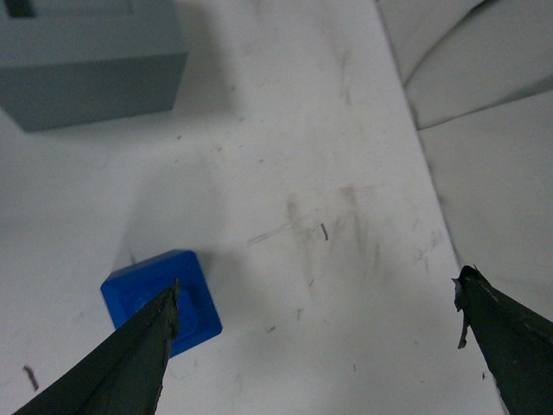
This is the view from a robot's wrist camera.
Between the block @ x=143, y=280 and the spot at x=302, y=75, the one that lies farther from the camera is the spot at x=302, y=75.
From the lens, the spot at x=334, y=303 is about 28.4 cm away.
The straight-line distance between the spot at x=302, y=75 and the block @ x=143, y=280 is 22.2 cm.
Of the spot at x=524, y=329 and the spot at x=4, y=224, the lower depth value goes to the spot at x=524, y=329.
